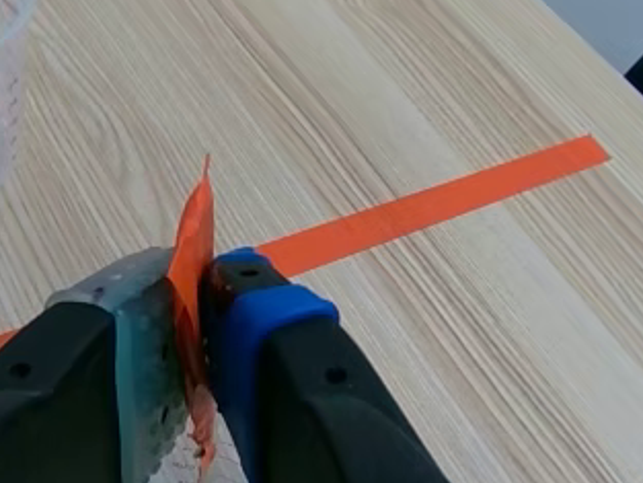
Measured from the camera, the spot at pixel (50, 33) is 0.41 meters away.
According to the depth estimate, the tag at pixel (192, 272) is 0.12 meters from the camera.
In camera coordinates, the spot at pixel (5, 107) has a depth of 0.30 meters.
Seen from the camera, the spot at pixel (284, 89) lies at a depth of 0.42 meters.
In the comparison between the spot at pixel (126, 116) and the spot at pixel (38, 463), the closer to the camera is the spot at pixel (38, 463).
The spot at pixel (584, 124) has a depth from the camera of 0.47 meters.
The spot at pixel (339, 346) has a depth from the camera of 0.10 meters.
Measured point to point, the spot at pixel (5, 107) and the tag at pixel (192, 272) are 0.21 meters apart.
